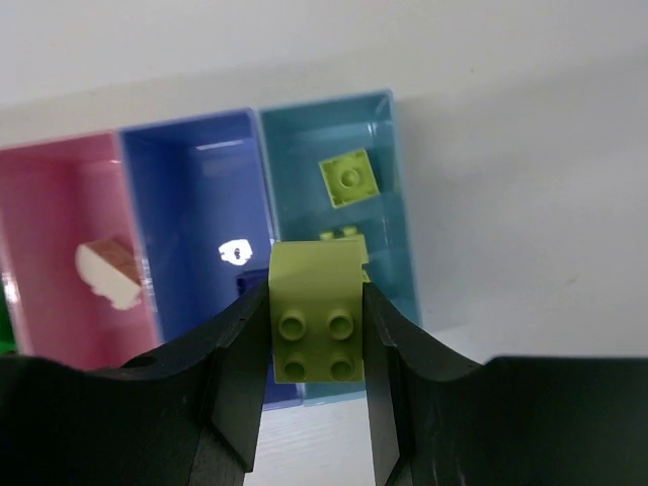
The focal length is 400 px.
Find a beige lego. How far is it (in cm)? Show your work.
Location: (106, 271)
Edge pixels: (95, 241), (126, 310)
Size in pixels = √((126 - 95)² + (310 - 241)²) = 76 px
Real size ≈ 5.1 cm
Depth = focal length · real size / size in pixels = 400 · 5.1 / 76 = 26.8 cm
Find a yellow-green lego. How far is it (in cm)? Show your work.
Location: (316, 324)
Edge pixels: (317, 241), (320, 382)
Size in pixels = √((320 - 317)² + (382 - 241)²) = 141 px
Real size ≈ 4.8 cm
Depth = focal length · real size / size in pixels = 400 · 4.8 / 141 = 13.6 cm
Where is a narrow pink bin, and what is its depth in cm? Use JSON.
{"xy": [60, 182], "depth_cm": 26.2}
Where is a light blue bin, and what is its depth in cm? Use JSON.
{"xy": [294, 173], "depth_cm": 28.5}
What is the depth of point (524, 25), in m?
0.28
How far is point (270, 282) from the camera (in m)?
0.13
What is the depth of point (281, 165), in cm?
28.4
